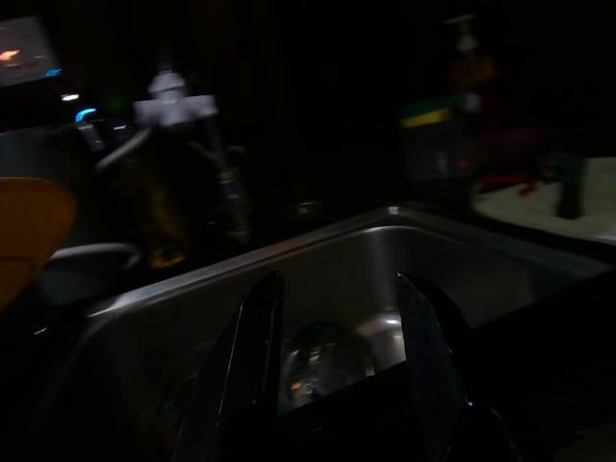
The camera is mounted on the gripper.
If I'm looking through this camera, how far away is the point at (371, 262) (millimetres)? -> Estimated at 627 mm.
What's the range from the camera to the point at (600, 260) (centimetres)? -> It's roughly 35.1 cm from the lens.
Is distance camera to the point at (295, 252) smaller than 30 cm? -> no
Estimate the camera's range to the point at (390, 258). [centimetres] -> 61.5 cm.
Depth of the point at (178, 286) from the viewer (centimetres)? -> It's roughly 58.3 cm from the lens.
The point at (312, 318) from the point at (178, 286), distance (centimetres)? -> ~21.3 cm
